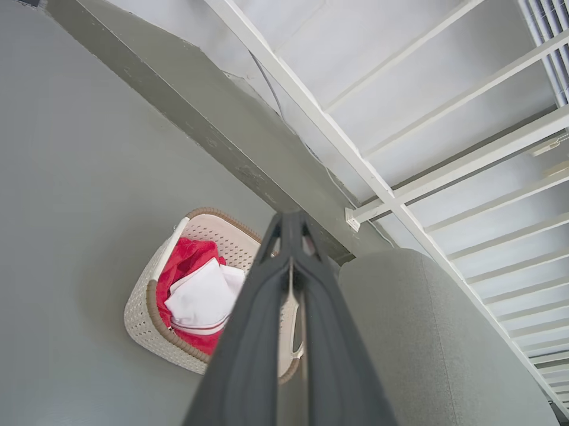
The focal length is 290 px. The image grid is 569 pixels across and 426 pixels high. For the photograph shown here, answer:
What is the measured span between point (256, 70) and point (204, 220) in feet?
2.204

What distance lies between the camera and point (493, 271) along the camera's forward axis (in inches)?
47.23

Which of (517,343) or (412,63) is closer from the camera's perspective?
(412,63)

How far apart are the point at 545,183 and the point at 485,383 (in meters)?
0.658

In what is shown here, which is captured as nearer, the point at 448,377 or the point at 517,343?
the point at 448,377

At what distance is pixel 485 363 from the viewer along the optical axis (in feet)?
1.883

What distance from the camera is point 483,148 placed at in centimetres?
83.1

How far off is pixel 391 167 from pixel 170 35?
2.898ft

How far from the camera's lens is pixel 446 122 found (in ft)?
3.282

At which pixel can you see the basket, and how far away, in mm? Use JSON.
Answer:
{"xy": [141, 319], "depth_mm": 386}

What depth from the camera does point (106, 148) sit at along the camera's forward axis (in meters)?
0.549

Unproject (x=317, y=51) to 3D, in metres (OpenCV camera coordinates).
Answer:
(0.106, -0.521, 0.910)

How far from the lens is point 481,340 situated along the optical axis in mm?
617

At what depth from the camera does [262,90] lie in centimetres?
99.0

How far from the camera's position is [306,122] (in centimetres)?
102.5

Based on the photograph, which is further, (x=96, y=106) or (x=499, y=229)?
(x=499, y=229)

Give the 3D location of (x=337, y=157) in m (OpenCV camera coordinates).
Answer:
(0.202, -0.213, 1.104)

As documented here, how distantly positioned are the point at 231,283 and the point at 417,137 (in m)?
0.862
